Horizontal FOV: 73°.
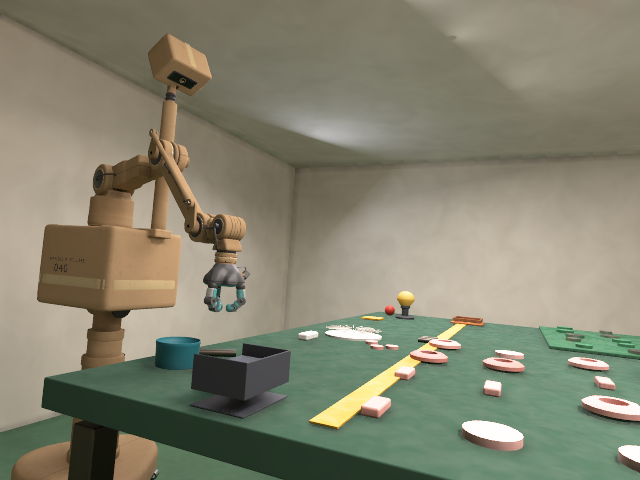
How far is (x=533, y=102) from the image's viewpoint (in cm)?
298.8

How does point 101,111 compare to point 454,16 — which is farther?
point 101,111

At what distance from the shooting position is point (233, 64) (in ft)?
8.935

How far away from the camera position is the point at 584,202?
4.073 metres

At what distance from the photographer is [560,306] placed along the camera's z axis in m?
4.074

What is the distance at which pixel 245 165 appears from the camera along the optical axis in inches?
173.87

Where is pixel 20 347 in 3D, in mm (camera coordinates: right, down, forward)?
(-1698, 609, 2461)

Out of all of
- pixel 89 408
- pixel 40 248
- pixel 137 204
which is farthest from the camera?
pixel 137 204

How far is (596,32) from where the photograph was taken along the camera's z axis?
2.127 metres

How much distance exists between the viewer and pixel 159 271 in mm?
1621

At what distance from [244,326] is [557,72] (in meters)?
3.468

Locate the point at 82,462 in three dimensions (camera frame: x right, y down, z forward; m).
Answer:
(-0.450, 0.422, 0.823)

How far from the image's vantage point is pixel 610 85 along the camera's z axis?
2666 mm

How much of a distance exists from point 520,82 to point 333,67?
1170 millimetres

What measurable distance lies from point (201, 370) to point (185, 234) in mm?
3073

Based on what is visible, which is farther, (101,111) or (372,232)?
(372,232)

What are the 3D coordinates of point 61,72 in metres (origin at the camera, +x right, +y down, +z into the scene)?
(-1.565, -1.014, 2.629)

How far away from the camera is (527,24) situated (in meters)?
2.099

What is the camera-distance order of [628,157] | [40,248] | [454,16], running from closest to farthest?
1. [454,16]
2. [40,248]
3. [628,157]

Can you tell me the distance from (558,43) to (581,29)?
0.140 metres

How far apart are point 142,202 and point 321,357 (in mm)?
2461

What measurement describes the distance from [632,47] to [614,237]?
2.240 metres

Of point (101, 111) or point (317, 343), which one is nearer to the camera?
point (317, 343)
